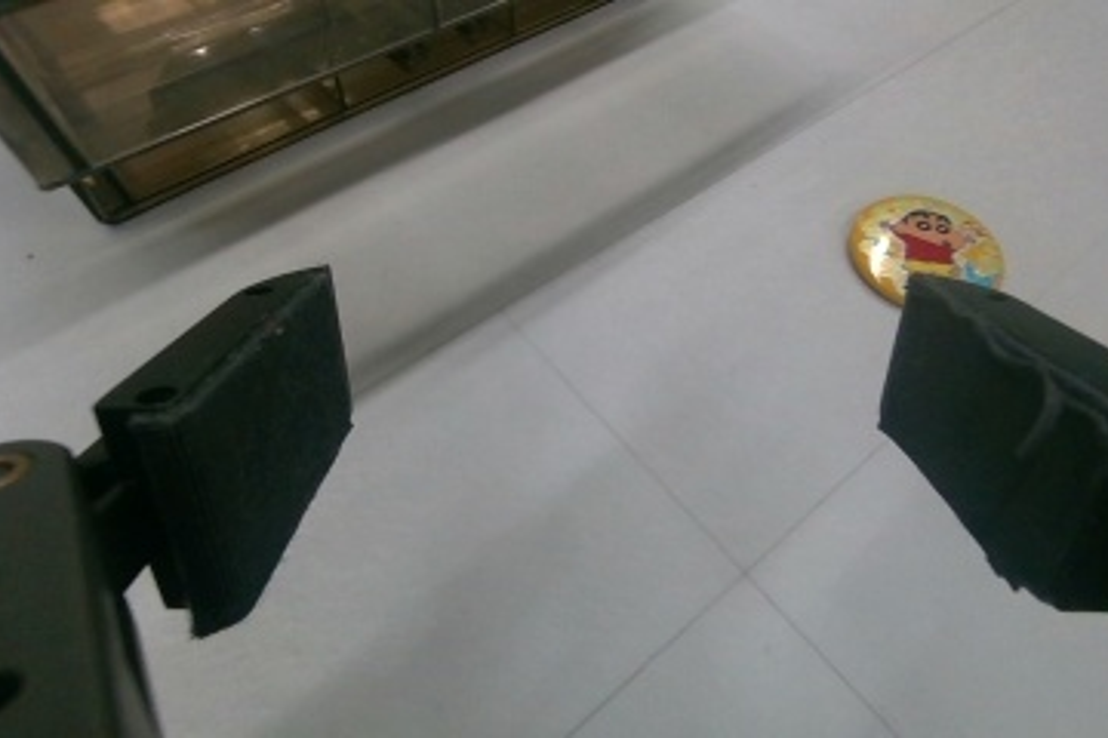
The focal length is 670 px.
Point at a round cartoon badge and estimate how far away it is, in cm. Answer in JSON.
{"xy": [918, 238], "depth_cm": 19.6}
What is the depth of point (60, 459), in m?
0.06
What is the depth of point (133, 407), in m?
0.06
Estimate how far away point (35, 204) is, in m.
0.20
